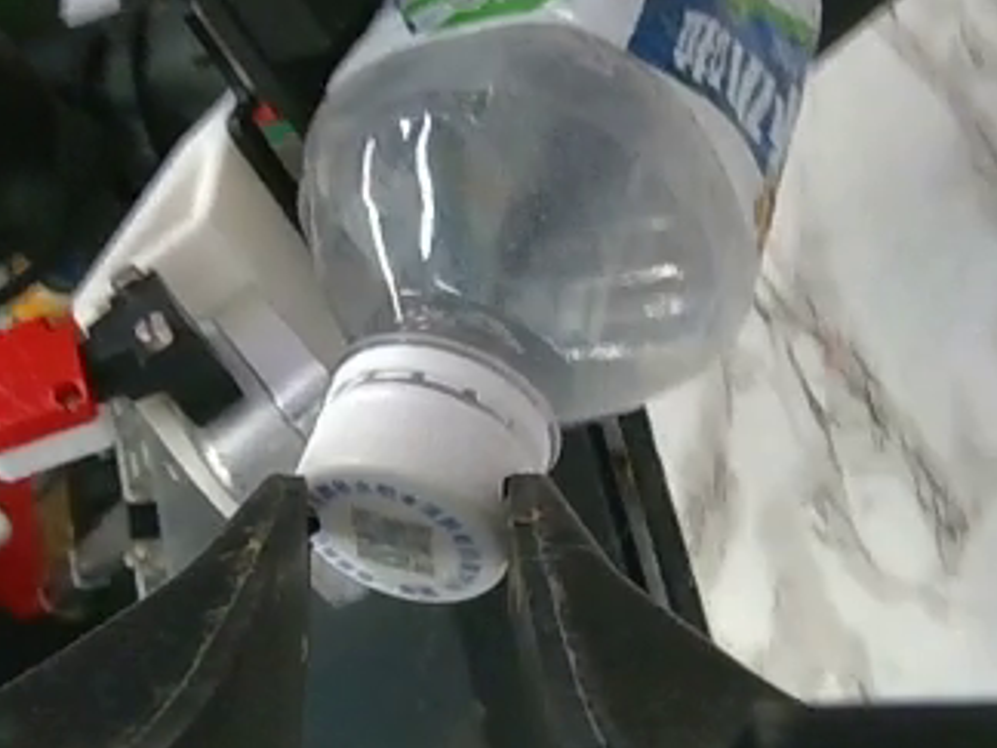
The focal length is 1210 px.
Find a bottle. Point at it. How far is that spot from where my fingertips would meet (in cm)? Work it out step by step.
Where the fingertips would meet: pixel (414, 496), depth ≈ 14.9 cm
Bottle: pixel (549, 143), depth ≈ 16.5 cm
Ahead = object depth − fingertip depth = 16.5 − 14.9 = 1.6 cm
Right of the fingertips ≈ 1.8 cm
Down from the fingertips ≈ -4.6 cm
Straight-line distance = √(ahead² + right² + down²) = √(1.6² + 1.8² + (-4.6)²) = 5.2 cm
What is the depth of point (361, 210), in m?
0.169
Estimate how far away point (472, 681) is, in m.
0.552
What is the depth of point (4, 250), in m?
0.239
